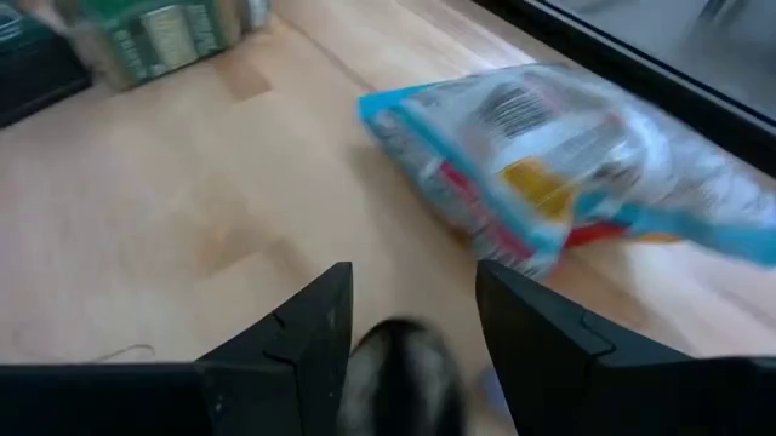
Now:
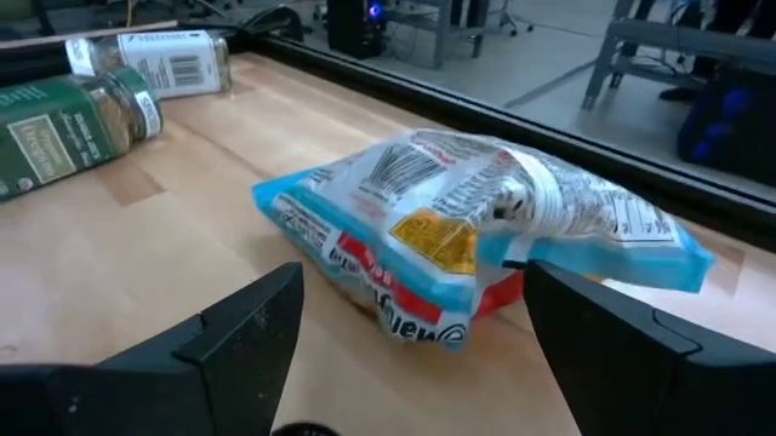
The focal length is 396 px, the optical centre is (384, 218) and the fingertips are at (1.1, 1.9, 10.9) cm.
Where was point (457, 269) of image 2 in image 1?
[555, 219]
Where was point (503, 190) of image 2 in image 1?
[613, 156]
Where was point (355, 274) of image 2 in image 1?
[455, 202]
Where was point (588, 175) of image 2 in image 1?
[701, 143]
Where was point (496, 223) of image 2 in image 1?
[598, 183]
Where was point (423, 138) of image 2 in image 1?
[536, 79]
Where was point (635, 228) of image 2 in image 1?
[733, 205]
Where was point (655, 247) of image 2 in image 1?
[743, 226]
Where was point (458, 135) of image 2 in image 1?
[573, 81]
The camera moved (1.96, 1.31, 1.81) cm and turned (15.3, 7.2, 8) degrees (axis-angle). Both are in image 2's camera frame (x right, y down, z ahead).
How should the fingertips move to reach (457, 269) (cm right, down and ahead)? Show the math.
In image 1: (555, 219)
Lens distortion: small
With the camera's turn undone = (555, 219) rotated by (-15.3, -7.2, -8) degrees = (508, 304)
Disparity in x = 508 - 457 = 51 px
Pixels from centre = 508 - 384 = 124 px
Depth = (focal length * move right - pixels from centre * move ahead) / disparity = (396 * 1.96 - 124 * 1.81) / 51 = (776.16 - 224.44) / 51 = 551.72 / 51 = 10.8 cm
Right of the camera = (x - centre x) * depth / focal length = (457 - 384) * 10.8 / 396 = 2.0 cm
Down from the camera = (y - centre y) * depth / focal length = (269 - 218) * 10.8 / 396 = 1.4 cm
From the fingertips = (right, down, depth) - fingertips = (2.0, 1.4, 10.8) - (1.1, 1.9, 10.9) = (0.9, -0.5, -0.1) cm
Between the fingers? yes
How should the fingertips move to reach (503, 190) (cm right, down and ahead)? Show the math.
In image 1: (613, 156)
Lens distortion: small
With the camera's turn undone = (613, 156) rotated by (-15.3, -7.2, -8) degrees = (545, 237)
Disparity in y = 237 - 190 = 47 px
Pixels from centre = 237 - 218 = 19 px
Depth = (focal length * move down - pixels from centre * move ahead) / disparity = (396 * 1.31 - 19 * 1.81) / 47 = (518.76 - 34.39) / 47 = 484.37 / 47 = 10.3 cm
Right of the camera = (x - centre x) * depth / focal length = (503 - 384) * 10.3 / 396 = 3.1 cm
Down from the camera = (y - centre y) * depth / focal length = (190 - 218) * 10.3 / 396 = -0.7 cm
From the fingertips = (right, down, depth) - fingertips = (3.1, -0.7, 10.3) - (1.1, 1.9, 10.9) = (2.0, -2.6, -0.6) cm
Between the fingers? no
